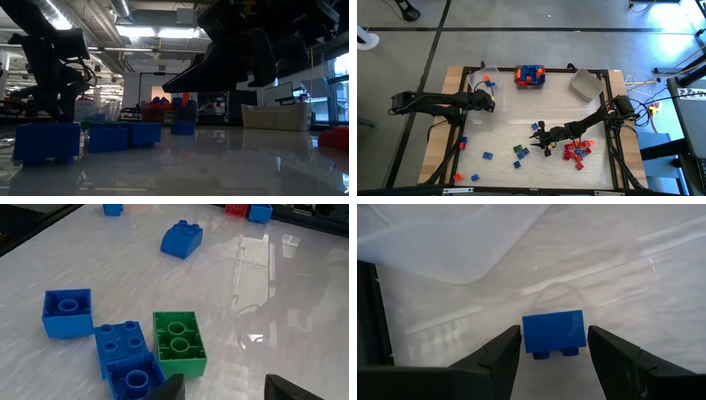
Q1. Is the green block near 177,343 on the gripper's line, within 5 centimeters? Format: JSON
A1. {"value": true}

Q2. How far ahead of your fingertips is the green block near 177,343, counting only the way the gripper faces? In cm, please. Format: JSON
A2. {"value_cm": 7.8}

